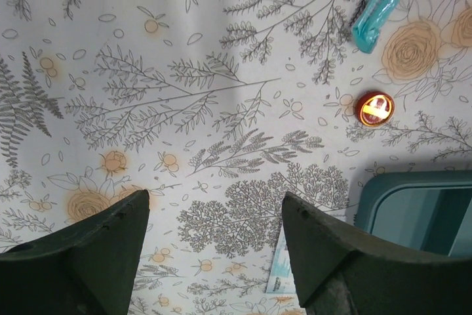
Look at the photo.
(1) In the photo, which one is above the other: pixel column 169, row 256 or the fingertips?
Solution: In the photo, the fingertips are above pixel column 169, row 256.
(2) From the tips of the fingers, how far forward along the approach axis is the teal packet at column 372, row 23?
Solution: It's 10.2 cm.
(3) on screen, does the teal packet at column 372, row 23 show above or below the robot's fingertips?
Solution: The teal packet at column 372, row 23 appears above the robot's fingertips in the 2D image.
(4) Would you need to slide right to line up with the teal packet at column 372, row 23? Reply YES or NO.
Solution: YES
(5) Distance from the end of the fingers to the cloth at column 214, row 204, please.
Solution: I'd put it at 10.0 cm.
